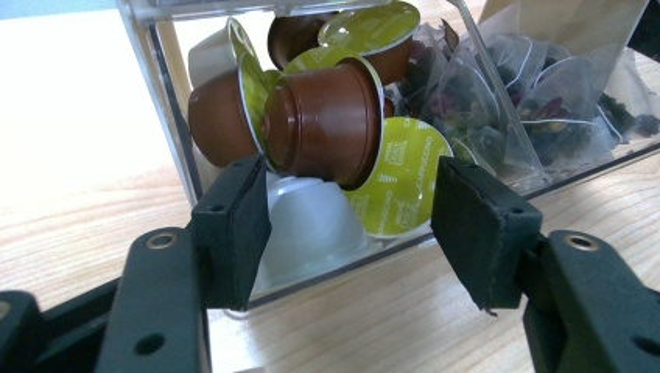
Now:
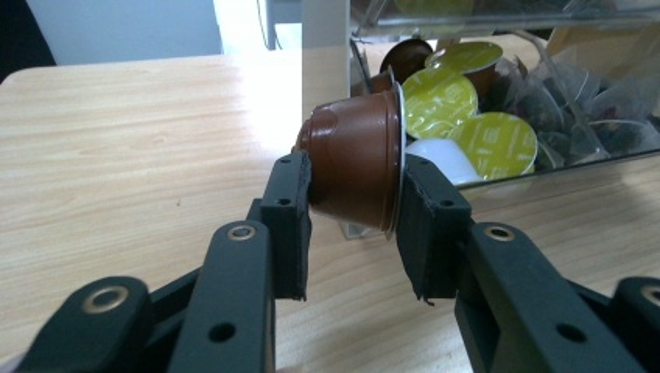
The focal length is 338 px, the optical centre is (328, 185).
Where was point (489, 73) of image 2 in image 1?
[404, 49]
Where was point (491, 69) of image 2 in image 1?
[405, 44]
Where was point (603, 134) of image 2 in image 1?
[544, 136]
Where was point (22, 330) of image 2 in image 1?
out of view
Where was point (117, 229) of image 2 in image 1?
out of view
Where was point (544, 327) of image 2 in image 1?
on the gripper
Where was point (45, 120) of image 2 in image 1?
out of view
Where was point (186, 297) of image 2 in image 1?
on the gripper
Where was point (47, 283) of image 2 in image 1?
out of view
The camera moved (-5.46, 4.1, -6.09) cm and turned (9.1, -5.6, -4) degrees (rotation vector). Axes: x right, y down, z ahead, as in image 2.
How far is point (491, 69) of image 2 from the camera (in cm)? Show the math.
In image 1: (405, 44)
Lens distortion: small
With the camera's turn undone = (405, 44) rotated by (-9.1, 5.6, 4) degrees = (444, 107)
Disparity in x = 444 − 491 = -47 px
Pixels from centre = 444 − 328 = 116 px
Depth = (focal length × move right − pixels from centre × move ahead) ÷ disparity = (338 × (-5.46) − 116 × (-6.09)) ÷ (-47) = (-1845.48 − (-706.44)) ÷ (-47) = -1139.04 ÷ (-47) = 24.2 cm
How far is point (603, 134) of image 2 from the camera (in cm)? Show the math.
In image 1: (544, 136)
Lens distortion: small
With the camera's turn undone = (544, 136) rotated by (-9.1, 5.6, 4) degrees = (593, 206)
Disparity in y = 206 − 134 = 72 px
Pixels from centre = 206 − 185 = 21 px
Depth = (focal length × move down − pixels from centre × move ahead) ÷ disparity = (338 × 4.1 − 21 × (-6.09)) ÷ 72 = (1385.8 − (-127.89)) ÷ 72 = 1513.69 ÷ 72 = 21.0 cm
